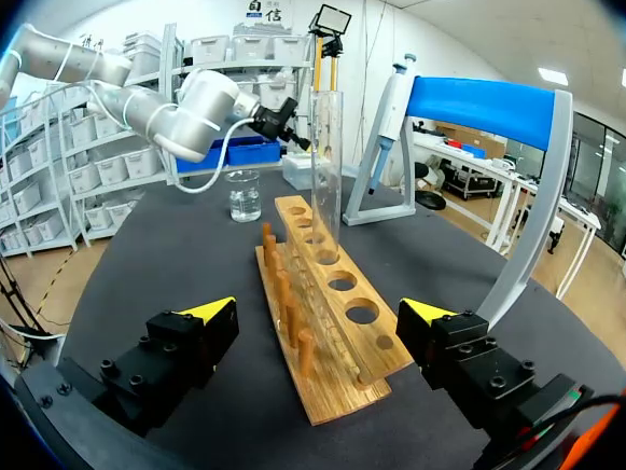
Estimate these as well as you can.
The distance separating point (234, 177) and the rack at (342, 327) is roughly 34.4 cm.
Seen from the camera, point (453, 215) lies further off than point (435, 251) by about 191.9 cm.
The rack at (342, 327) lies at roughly 12.4 cm from the camera.
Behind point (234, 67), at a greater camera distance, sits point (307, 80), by 47.4 cm.
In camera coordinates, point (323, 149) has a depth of 13.0 cm.
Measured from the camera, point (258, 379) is 16.6 cm away.
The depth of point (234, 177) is 38.5 cm.
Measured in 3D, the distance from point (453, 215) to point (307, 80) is 212.6 cm.
